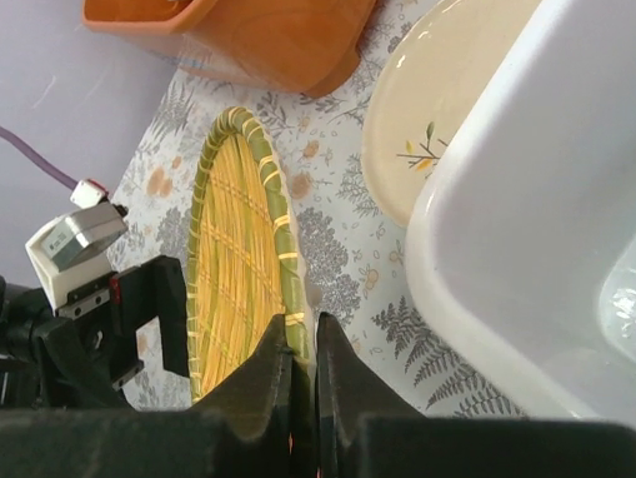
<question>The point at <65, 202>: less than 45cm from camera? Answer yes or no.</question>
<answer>No.</answer>
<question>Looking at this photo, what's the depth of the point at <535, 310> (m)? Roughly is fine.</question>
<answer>0.21m.</answer>
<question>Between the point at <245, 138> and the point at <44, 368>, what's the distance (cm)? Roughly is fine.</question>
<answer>23cm.</answer>
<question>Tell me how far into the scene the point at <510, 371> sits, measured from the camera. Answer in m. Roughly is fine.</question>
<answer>0.14m.</answer>
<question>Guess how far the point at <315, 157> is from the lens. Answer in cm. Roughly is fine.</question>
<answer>49cm.</answer>
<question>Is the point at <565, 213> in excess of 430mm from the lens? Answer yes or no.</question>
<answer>No.</answer>
